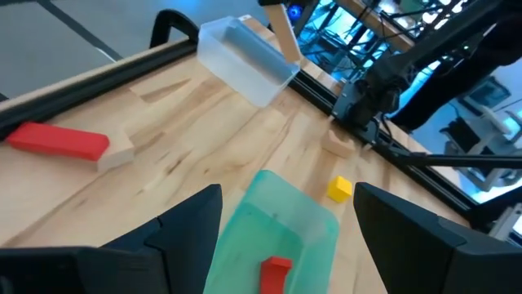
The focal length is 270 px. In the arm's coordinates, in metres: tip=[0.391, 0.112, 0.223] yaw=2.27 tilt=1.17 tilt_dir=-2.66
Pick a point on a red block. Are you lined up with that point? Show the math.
Red block: pixel (41, 138)
Going straight down, the gripper lands: below the picture
Offset right in the picture ≈ -0.175 m
Offset up in the picture ≈ 0.138 m
Picture right, in the arm's axes = (cos(yaw), sin(yaw)) = (cos(2.27), sin(2.27)) = (-0.644, 0.765)
Picture up, in the arm's axes = (-sin(yaw), cos(yaw)) = (-0.765, -0.644)
Move = offset right × picture right + offset up × picture up = -0.175 × (-0.644, 0.765) + 0.138 × (-0.765, -0.644) = (0.007, -0.223) m
Target = tip + move = (0.391, 0.112) + (0.007, -0.223) = (0.398, -0.111) m
Distance to move = √(0.007² + (-0.223)²) = 0.223 m
Lined up (within 0.02 m)? 0.223 ≥ 0.02, so no
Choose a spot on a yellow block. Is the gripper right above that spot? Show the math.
Yellow block: pixel (339, 186)
Going straight down, the gripper lands: below the picture
Offset right in the picture ≈ 0.225 m
Offset up in the picture ≈ 0.201 m
Picture right, in the arm's axes = (cos(yaw), sin(yaw)) = (cos(2.27), sin(2.27)) = (-0.644, 0.765)
Picture up, in the arm's axes = (-sin(yaw), cos(yaw)) = (-0.765, -0.644)
Move = offset right × picture right + offset up × picture up = 0.225 × (-0.644, 0.765) + 0.201 × (-0.765, -0.644) = (-0.299, 0.043) m
Target = tip + move = (0.391, 0.112) + (-0.299, 0.043) = (0.092, 0.155) m
Distance to move = √((-0.299)² + 0.043²) = 0.302 m
Lined up (within 0.02 m)? 0.302 ≥ 0.02, so no
